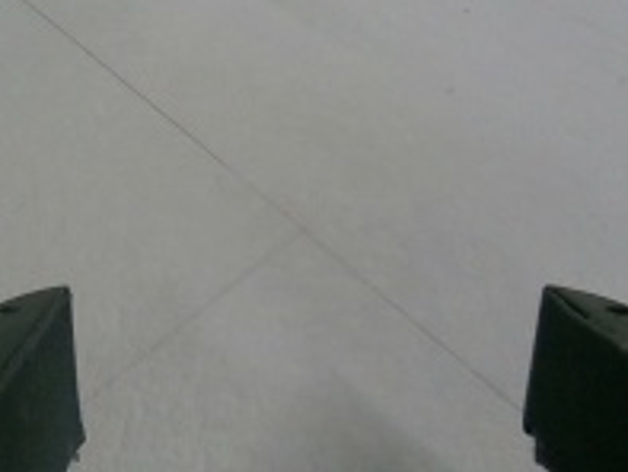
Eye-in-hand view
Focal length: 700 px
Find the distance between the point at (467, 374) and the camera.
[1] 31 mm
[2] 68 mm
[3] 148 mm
3

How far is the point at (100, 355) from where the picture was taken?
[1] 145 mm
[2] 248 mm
1

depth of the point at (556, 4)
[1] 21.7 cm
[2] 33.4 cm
1

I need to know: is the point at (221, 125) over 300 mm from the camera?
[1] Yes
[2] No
2

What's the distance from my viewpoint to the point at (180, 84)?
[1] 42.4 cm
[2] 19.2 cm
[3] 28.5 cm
2

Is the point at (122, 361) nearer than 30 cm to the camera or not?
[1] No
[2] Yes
2

